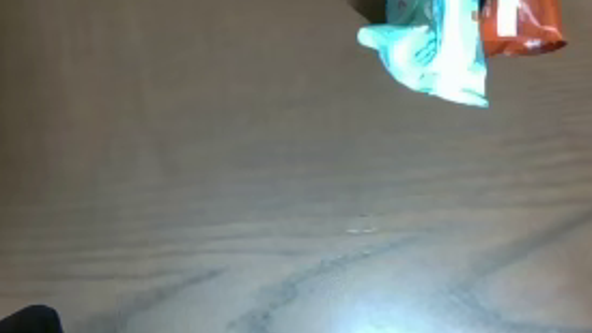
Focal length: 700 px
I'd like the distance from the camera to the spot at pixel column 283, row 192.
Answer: About 15.1 in from the camera.
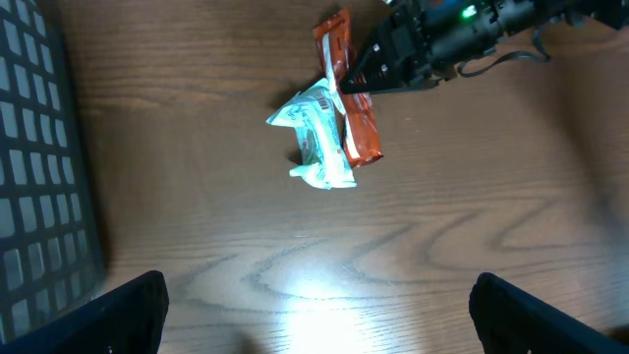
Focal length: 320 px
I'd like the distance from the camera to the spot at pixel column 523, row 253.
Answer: About 16.0 in from the camera.
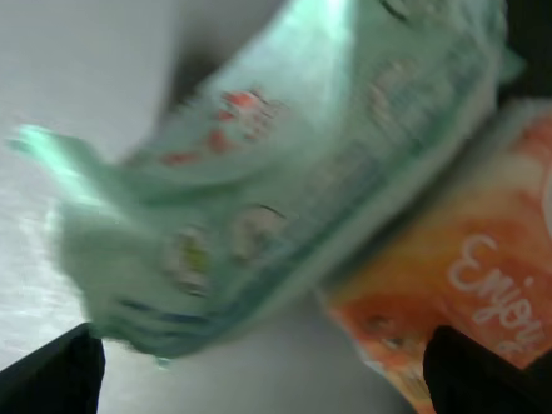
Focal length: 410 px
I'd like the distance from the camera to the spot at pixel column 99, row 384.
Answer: About 3.9 in from the camera.
